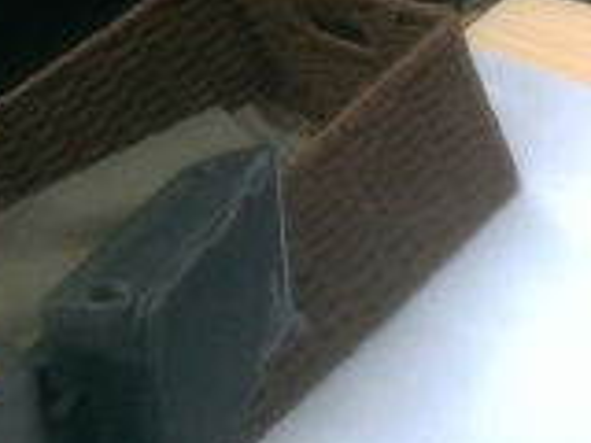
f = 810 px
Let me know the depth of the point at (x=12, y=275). Looks like 22.0 inches.
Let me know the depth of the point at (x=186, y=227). Looks like 3.2 inches.
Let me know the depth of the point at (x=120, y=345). Looks like 2.7 inches.
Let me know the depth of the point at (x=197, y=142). Looks like 22.6 inches.
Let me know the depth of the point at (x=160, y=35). Looks like 23.0 inches.
